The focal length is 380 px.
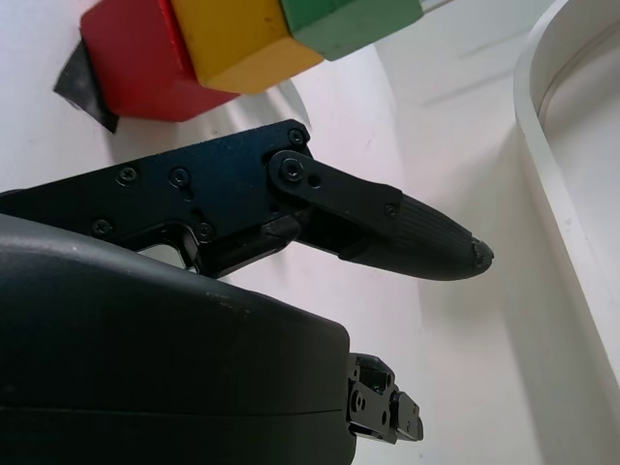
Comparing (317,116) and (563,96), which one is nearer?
(317,116)

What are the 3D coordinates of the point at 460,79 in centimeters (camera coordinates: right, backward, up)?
(30.8, -82.1, 33.3)

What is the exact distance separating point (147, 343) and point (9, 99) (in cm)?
14.4

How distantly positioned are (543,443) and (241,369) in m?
0.61

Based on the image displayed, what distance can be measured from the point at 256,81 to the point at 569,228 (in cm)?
44.2

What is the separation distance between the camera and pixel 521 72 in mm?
590

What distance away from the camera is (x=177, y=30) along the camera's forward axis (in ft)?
0.52

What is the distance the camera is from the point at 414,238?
9.8 centimetres

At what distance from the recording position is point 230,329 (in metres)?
0.07

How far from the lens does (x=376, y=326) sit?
43.5cm

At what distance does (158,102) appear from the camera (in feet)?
0.58

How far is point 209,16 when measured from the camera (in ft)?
0.50

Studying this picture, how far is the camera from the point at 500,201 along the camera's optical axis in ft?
2.23

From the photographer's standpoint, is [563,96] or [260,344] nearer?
[260,344]

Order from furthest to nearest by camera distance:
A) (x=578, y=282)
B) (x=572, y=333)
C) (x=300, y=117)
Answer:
(x=572, y=333) > (x=578, y=282) > (x=300, y=117)

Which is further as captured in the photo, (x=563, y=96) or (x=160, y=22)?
(x=563, y=96)

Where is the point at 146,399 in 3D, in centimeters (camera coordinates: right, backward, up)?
(-2.5, -5.4, -2.4)

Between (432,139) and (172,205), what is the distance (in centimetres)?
78.5

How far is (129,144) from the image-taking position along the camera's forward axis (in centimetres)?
18.7

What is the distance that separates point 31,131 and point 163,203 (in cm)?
11.2

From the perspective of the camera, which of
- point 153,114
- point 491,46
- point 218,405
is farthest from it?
point 491,46

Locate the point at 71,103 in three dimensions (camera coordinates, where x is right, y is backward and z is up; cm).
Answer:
(-10.8, -16.4, 5.7)

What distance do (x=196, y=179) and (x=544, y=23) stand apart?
749 millimetres
